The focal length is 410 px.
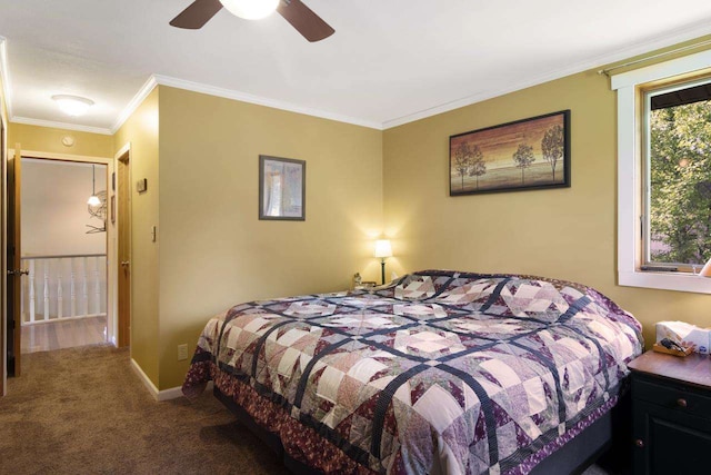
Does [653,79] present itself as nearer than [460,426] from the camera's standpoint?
No

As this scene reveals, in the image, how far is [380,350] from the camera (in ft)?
5.92

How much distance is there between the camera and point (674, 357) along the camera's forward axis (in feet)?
7.13

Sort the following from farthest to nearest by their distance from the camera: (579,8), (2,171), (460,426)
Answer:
1. (2,171)
2. (579,8)
3. (460,426)

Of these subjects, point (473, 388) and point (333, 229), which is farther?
point (333, 229)

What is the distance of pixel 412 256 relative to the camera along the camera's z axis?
4.14m

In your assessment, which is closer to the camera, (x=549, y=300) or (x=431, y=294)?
(x=549, y=300)

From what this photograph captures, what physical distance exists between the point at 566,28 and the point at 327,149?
227 centimetres

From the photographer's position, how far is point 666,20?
91.0 inches

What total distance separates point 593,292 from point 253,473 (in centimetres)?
227

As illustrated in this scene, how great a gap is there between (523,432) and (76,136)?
192 inches

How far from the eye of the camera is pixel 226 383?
2.41 m

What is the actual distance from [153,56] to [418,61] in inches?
70.3

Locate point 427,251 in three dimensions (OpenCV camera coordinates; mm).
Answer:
(694, 140, 3984)

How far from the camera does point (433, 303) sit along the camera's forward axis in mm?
2998

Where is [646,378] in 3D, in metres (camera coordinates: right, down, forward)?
(1.41, 0.69, 2.00)

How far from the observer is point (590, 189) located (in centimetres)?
284

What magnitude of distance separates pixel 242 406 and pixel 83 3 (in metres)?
2.25

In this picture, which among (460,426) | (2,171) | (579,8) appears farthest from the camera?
(2,171)

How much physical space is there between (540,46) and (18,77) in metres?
3.72

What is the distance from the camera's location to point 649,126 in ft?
8.77

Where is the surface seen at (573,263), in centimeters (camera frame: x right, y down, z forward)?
(155, 18, 293)

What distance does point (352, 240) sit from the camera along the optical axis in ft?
14.0
